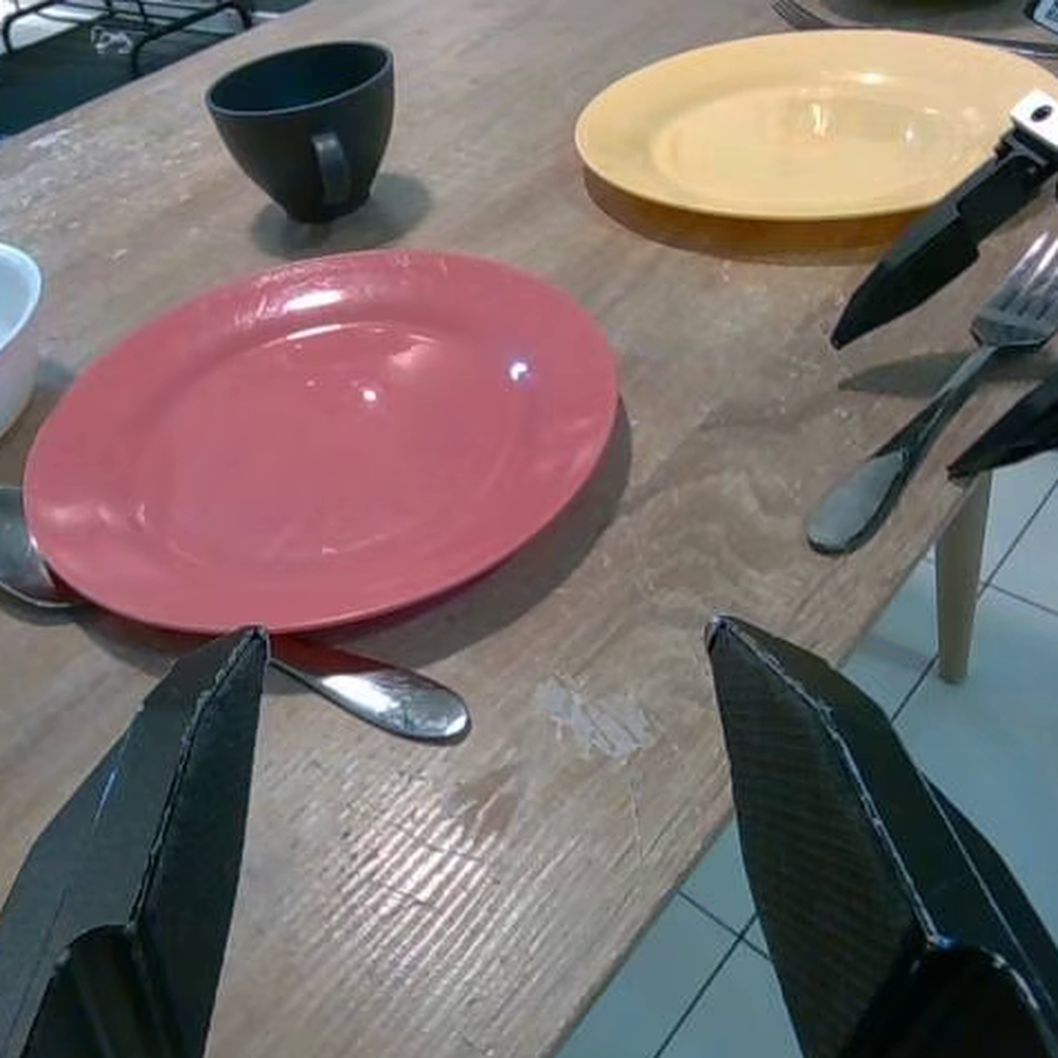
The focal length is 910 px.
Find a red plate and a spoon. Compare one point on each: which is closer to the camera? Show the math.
Red plate: at (312, 450), depth ≈ 32.9 cm
Spoon: at (396, 699), depth ≈ 24.9 cm
Comparison: 24.9 < 32.9
Answer: spoon
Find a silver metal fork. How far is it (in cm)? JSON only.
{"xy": [1043, 290], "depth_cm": 32.1}
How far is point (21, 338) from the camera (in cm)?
35.6
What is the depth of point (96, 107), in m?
0.70
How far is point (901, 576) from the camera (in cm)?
25.5
